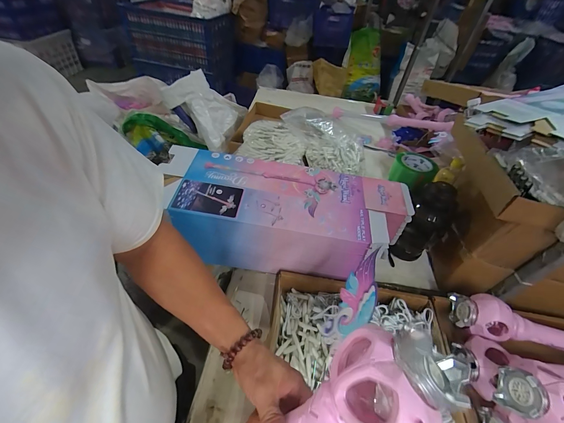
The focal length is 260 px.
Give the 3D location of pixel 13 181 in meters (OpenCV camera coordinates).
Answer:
(-0.164, -0.018, 0.160)

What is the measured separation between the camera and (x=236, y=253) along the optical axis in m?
0.612

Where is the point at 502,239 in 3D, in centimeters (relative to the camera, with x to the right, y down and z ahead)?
(43.7, 5.5, 51.8)

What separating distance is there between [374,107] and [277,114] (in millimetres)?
604

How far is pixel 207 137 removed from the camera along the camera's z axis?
0.978 meters

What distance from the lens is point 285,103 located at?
1.536 metres

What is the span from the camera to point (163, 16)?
2.141 m

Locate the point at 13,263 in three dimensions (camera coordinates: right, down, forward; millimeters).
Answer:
(-159, 31, 155)

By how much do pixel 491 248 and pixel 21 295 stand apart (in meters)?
0.703

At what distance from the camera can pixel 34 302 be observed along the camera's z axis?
165mm

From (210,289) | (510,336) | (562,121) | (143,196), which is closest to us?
(143,196)

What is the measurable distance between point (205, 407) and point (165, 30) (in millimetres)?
2715

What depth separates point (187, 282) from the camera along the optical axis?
13.75 inches

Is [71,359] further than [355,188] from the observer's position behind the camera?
No

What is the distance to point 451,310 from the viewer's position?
22.86 inches

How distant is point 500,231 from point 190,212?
0.614 m

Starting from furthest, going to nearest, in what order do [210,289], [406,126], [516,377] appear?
[406,126], [516,377], [210,289]

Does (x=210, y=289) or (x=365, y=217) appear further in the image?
(x=365, y=217)

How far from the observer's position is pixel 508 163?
0.480 metres

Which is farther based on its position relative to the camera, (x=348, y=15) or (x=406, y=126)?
(x=348, y=15)

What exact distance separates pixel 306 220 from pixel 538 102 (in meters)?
0.531

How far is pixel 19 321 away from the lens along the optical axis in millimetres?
158

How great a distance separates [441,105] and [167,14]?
2.215 metres
